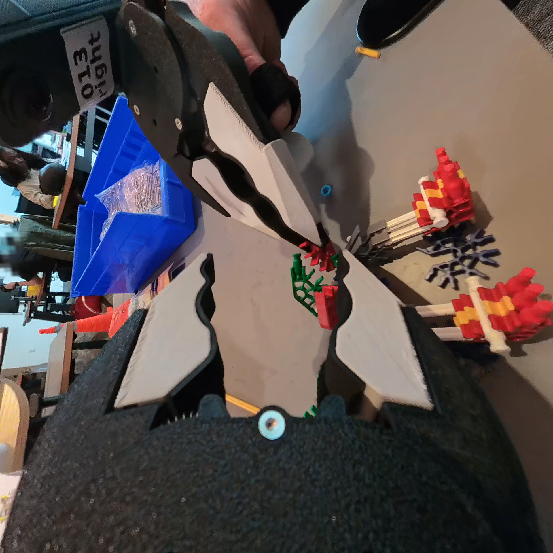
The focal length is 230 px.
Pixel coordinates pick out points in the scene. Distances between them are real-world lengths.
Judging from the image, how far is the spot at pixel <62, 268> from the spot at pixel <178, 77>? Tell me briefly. Best guess: 409.8 cm.
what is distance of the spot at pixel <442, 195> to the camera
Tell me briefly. Its depth is about 11.6 cm.
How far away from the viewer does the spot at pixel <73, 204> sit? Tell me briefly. The camera is 197.3 cm from the spot at pixel <73, 204>.
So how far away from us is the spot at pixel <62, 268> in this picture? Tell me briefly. 310.2 cm.
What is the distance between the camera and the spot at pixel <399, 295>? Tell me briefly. 15.2 cm, roughly.
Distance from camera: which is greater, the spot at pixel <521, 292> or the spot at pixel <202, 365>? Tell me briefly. That would be the spot at pixel <521, 292>.
